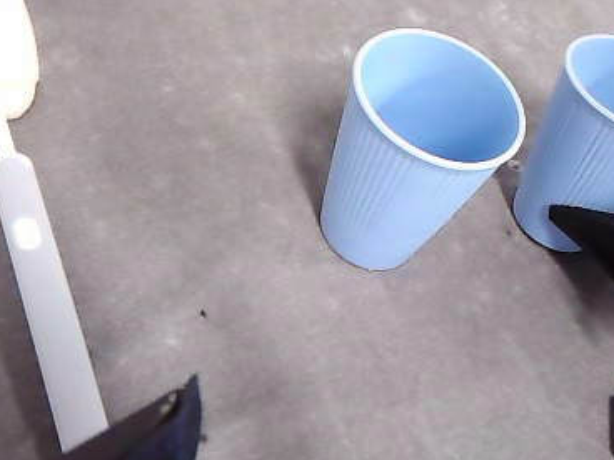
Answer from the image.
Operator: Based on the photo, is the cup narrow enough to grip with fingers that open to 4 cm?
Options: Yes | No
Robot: No
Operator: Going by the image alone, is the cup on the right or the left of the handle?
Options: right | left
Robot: right
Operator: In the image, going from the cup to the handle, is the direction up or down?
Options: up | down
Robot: down
